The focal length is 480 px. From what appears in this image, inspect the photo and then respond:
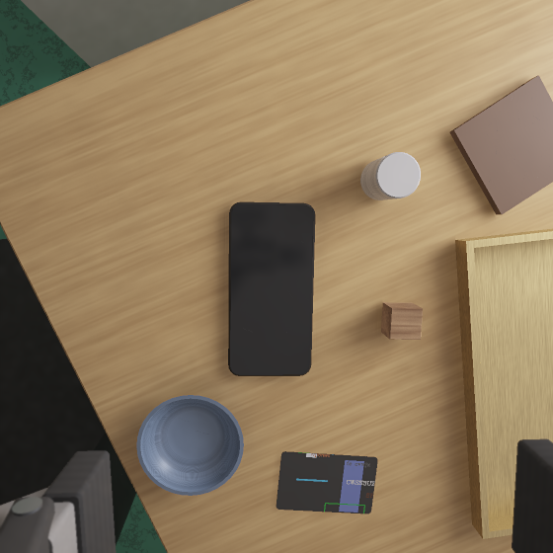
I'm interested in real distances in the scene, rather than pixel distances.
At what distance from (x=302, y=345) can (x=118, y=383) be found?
158 mm

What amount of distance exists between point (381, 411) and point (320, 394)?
57mm

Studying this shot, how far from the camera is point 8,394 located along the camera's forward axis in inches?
33.86

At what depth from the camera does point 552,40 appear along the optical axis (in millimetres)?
391

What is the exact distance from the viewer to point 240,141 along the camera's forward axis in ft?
1.264

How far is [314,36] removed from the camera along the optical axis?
1.242 feet

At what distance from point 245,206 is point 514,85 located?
0.792 ft

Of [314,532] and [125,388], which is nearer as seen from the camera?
[125,388]

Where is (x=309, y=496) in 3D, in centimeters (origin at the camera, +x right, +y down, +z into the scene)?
(2.9, 19.4, 42.7)

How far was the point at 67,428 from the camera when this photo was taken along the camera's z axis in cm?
100.3

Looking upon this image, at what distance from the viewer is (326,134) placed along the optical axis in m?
0.389

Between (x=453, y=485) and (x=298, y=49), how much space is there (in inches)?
15.64

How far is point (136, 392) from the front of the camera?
406 millimetres

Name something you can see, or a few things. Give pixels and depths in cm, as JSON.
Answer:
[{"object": "bowl", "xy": [190, 444], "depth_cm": 41.0}, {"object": "cylinder", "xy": [391, 177], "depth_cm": 34.7}, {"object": "phone", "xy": [271, 288], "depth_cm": 39.3}, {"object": "block", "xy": [401, 321], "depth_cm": 38.6}, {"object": "card", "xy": [326, 483], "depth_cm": 42.6}, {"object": "tile", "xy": [511, 145], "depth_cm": 39.0}]

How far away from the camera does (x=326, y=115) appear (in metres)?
0.387

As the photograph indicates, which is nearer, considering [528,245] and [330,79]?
[330,79]

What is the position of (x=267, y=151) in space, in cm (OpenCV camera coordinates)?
(-0.8, -10.0, 38.7)
